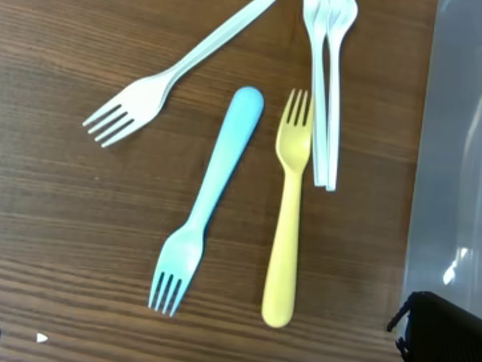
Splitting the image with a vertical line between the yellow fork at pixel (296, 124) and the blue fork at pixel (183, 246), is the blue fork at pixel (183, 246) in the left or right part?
left
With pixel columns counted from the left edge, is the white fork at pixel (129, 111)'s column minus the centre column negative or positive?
negative
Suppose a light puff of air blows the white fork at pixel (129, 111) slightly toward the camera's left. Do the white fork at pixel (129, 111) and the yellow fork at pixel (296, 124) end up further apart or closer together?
further apart
